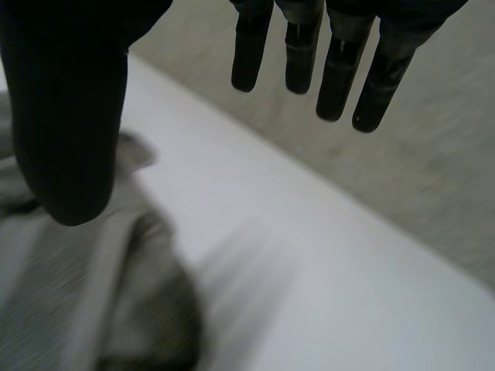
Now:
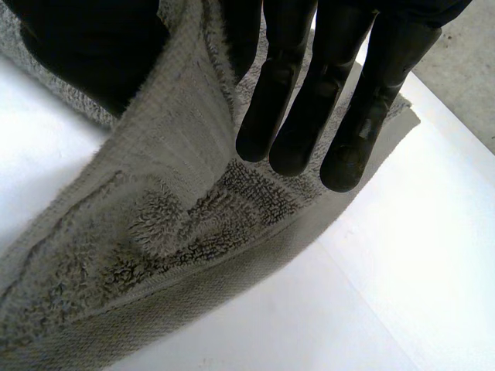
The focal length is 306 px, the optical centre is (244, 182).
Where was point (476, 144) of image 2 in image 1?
[383, 226]
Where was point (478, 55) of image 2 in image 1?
[360, 159]
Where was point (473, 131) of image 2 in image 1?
[378, 213]
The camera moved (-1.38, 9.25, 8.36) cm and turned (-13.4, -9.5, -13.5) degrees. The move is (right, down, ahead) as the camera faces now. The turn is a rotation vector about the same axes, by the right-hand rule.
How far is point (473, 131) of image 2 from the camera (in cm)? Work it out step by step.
In image 1: (378, 213)
Lens distortion: small
With the camera's turn undone = (378, 213) rotated by (13.4, 9.5, 13.5) degrees = (438, 181)
Shift in y = 181 − 131 = 50 px
Pixels from centre = 181 − 182 = -1 px
Depth = (focal length × move down − pixels from centre × move ahead) / shift = (306 × 9.25 − (-1) × 8.36) / 50 = (2830.5 − (-8.36)) / 50 = 2838.86 / 50 = 56.8 cm
